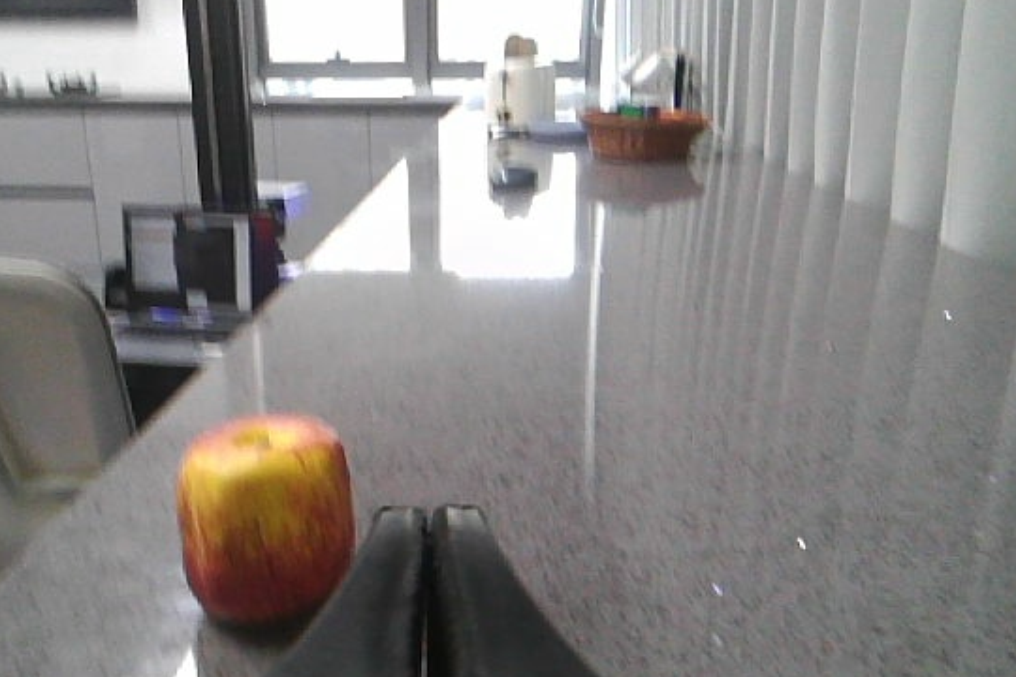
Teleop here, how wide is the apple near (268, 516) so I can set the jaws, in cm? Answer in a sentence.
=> A grasp on the apple near (268, 516) requires a jaw opening of about 6.3 centimetres.
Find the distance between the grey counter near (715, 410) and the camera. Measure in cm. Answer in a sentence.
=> From the viewpoint of this photo, the grey counter near (715, 410) is 55.6 centimetres away.
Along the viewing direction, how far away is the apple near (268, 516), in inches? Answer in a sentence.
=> The estimated depth of the apple near (268, 516) from the camera is 12.9 inches.
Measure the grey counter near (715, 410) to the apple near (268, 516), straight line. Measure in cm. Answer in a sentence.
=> The vector from the grey counter near (715, 410) to the apple near (268, 516) has a length of 32.2 centimetres.
